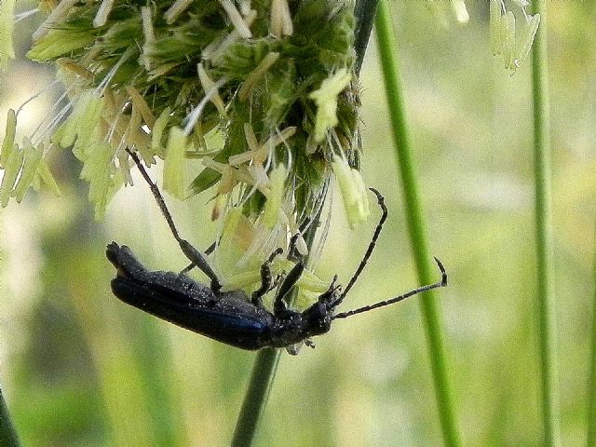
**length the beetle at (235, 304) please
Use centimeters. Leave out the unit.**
1.3

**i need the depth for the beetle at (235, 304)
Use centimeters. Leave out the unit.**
4.5

